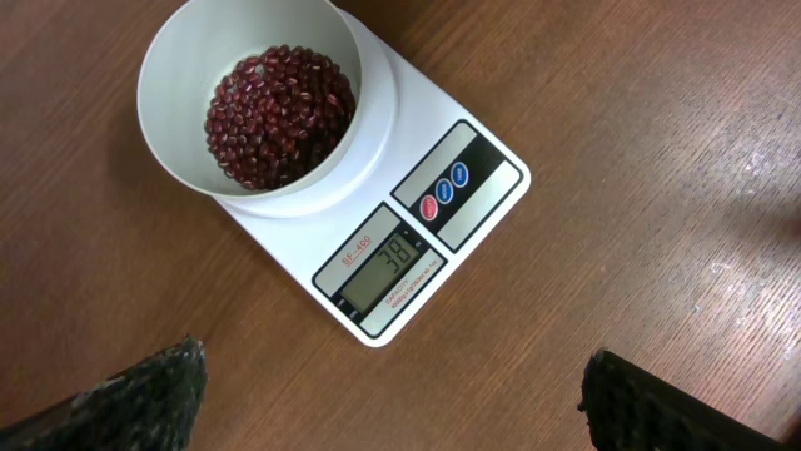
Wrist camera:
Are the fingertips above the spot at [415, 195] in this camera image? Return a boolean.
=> False.
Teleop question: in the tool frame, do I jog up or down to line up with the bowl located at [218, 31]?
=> Up.
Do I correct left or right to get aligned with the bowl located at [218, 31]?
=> Left.
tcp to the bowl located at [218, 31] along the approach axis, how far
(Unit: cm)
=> 18.6 centimetres.
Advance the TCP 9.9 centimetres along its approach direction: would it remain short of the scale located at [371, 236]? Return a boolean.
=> True
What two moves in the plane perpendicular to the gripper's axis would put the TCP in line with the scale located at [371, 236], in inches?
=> Left by 0.7 inches, down by 1.8 inches.
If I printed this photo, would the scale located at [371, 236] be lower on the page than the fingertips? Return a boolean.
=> False.
